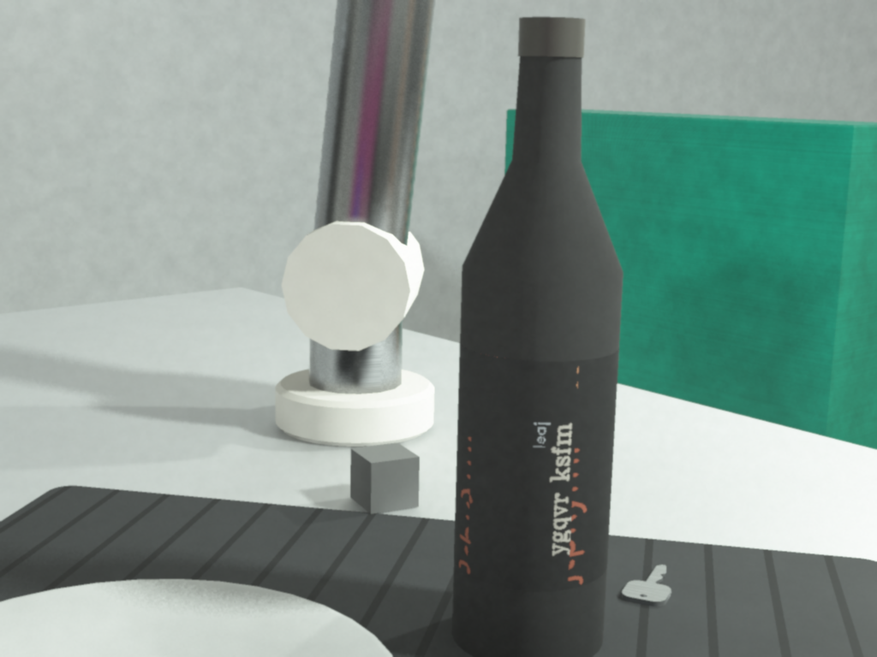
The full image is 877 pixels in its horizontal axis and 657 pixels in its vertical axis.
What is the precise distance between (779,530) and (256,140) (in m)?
3.55

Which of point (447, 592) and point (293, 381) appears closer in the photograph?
point (447, 592)

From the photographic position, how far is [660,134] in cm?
252.7

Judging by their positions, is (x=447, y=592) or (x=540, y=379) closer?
(x=540, y=379)

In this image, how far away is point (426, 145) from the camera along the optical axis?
4416 mm

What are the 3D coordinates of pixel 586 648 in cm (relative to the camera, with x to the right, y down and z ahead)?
(7.1, 15.4, 58.2)

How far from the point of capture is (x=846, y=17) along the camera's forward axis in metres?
5.21

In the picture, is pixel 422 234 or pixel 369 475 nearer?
pixel 369 475

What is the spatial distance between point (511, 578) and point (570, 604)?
0.03m

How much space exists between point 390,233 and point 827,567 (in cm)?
39.7

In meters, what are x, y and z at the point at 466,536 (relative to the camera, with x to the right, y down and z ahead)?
(0.013, 0.100, 0.580)

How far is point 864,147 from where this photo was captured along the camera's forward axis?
223.9 centimetres

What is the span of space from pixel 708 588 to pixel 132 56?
11.663 ft

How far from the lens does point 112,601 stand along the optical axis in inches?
23.50

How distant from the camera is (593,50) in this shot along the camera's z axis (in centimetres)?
466.3

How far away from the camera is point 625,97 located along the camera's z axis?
4.77m

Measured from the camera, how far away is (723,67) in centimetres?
496.1
